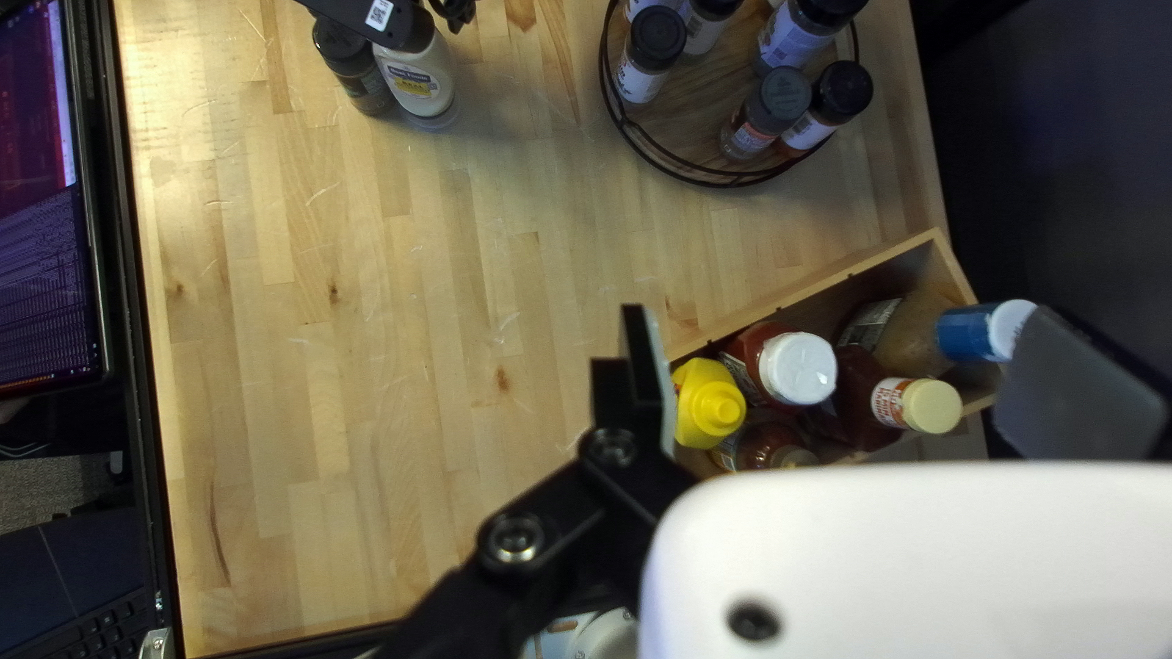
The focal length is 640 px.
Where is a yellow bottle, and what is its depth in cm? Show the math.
Location: (710, 401)
Edges: (707, 359), (711, 447)
Span in pixels = sqrt((711 - 707)^2 + (447 - 359)^2) = 88 px
True span ≈ 6.7 cm
Distance from the camera = focal length * true span / span in pixels = 640 * 6.7 / 88 = 48.7 cm
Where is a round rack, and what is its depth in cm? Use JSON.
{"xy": [669, 127], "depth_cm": 59.8}
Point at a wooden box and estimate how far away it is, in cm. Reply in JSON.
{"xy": [885, 271], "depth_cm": 55.8}
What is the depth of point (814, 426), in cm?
52.9
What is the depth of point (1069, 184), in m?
0.689
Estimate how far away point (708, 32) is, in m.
0.543
